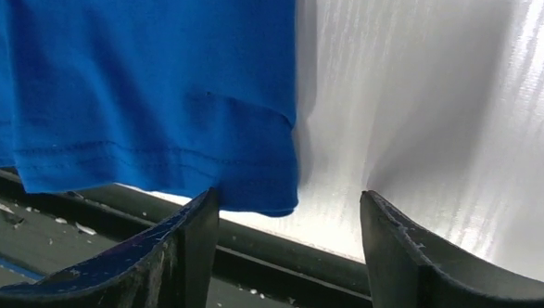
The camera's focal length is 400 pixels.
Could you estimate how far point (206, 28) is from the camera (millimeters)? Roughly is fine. 132mm
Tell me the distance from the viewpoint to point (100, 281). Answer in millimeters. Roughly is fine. 71mm
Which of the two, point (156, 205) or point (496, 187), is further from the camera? point (156, 205)
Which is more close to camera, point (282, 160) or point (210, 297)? point (282, 160)
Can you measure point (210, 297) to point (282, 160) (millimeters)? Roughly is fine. 110mm
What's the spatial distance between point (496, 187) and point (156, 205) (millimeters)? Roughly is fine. 156mm
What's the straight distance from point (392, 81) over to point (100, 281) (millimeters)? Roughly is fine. 96mm
